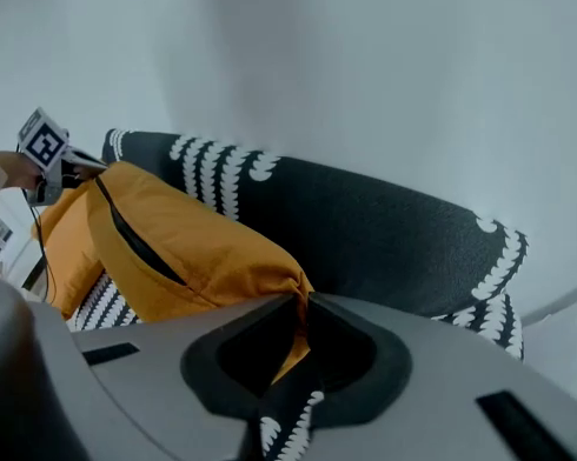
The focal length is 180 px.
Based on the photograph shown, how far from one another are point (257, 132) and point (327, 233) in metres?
0.215

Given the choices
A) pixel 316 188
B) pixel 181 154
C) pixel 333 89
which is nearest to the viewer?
pixel 333 89

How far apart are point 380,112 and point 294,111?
0.120m

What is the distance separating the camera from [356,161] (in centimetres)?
24.0

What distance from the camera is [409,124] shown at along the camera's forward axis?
16.2 centimetres

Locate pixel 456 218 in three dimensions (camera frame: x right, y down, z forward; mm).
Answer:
(244, -10, 197)

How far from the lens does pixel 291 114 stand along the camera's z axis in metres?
0.226

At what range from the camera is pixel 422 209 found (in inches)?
8.49

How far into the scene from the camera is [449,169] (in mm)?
174

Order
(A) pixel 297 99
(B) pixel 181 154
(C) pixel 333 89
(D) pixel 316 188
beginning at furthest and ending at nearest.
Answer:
(B) pixel 181 154 > (D) pixel 316 188 > (A) pixel 297 99 > (C) pixel 333 89

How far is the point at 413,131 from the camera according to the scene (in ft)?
0.541

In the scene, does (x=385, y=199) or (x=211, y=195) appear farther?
(x=211, y=195)

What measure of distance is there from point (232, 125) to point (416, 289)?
45.2 centimetres

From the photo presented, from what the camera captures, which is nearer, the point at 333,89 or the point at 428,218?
the point at 333,89

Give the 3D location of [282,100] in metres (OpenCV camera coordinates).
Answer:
(-0.012, -0.187, 0.215)

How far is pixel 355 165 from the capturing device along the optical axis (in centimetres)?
24.6

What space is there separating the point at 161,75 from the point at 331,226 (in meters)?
0.482

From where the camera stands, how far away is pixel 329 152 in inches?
9.82

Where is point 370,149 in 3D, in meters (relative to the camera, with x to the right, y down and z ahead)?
(0.114, -0.110, 0.214)

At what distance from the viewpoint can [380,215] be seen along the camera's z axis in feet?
0.779

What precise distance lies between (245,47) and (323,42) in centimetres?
11.6

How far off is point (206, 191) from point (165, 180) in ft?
0.618
